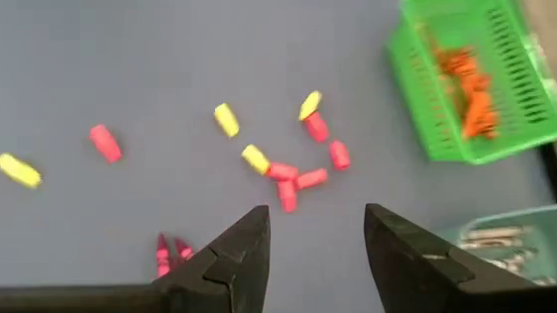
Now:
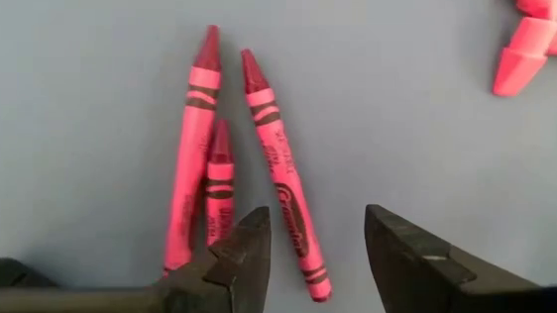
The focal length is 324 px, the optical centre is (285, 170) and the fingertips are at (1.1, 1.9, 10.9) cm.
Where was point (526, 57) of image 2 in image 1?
[287, 197]
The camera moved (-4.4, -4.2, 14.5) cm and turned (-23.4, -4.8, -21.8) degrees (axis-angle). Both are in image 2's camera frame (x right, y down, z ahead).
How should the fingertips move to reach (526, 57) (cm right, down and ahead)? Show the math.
In image 1: (287, 197)
Lens distortion: small
Without the rotation = (287, 197) rotated by (23.4, 4.8, 21.8) degrees = (330, 68)
Parallax in x = 330 − 526 = -196 px
Pixels from centre = 330 − 285 = 45 px
Depth = (focal length × move right − pixels from centre × move ahead) ÷ parallax = (324 × (-4.4) − 45 × 14.5) ÷ (-196) = (-1425.6 − 652.5) ÷ (-196) = -2078.1 ÷ (-196) = 10.6 cm
Right of the camera = (x − centre x) × depth ÷ focal length = (526 − 285) × 10.6 ÷ 324 = 7.9 cm
Down from the camera = (y − centre y) × depth ÷ focal length = (57 − 170) × 10.6 ÷ 324 = -3.7 cm
Offset = (right, down, depth) − fingertips = (7.9, -3.7, 10.6) − (1.1, 1.9, 10.9) = (6.8, -5.6, -0.3) cm
Is that point where the fingertips would close? no
